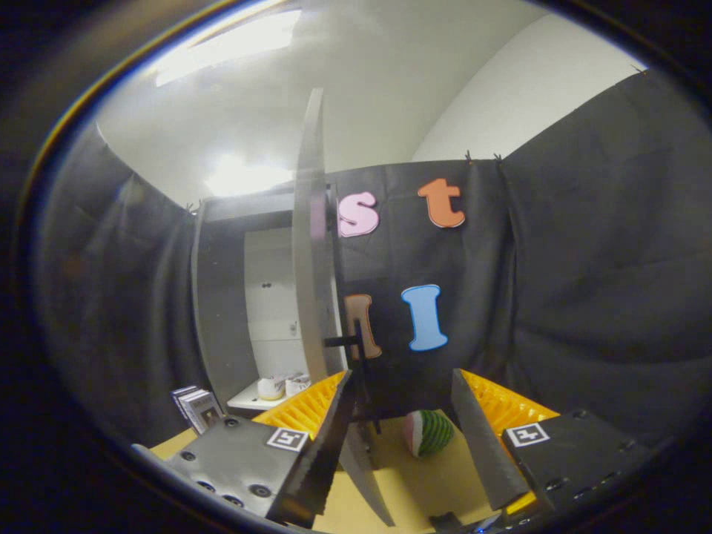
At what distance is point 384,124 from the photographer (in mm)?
1757

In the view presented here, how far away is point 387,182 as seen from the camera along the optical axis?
1067 millimetres

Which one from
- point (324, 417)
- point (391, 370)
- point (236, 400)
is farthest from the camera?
point (391, 370)

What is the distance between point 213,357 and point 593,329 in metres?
1.073

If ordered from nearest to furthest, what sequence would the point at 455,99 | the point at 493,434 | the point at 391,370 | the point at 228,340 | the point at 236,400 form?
the point at 493,434
the point at 236,400
the point at 228,340
the point at 391,370
the point at 455,99

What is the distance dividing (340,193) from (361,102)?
110.8 centimetres

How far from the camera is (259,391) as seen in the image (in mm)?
515

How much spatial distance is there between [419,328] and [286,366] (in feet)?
1.761

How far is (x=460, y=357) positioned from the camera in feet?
2.806

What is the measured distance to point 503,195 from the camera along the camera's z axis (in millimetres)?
907

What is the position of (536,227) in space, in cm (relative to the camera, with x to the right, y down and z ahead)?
(67.2, -18.6, 72.6)

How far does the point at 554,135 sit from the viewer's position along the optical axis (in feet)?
1.806

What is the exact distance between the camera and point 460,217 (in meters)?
0.951

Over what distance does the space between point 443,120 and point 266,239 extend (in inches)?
68.05

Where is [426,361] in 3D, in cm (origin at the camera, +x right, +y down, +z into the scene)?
(27.4, 44.4, 89.1)

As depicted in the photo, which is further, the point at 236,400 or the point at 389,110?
the point at 389,110

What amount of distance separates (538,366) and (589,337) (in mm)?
278

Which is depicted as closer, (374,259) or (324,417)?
(324,417)

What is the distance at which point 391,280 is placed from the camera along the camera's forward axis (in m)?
0.970

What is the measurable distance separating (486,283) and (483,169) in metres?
0.631

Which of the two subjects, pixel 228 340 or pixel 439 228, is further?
pixel 439 228

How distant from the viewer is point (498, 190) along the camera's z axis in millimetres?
920

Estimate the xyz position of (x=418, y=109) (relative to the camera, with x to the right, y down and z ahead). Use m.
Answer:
(0.411, -1.474, 1.525)
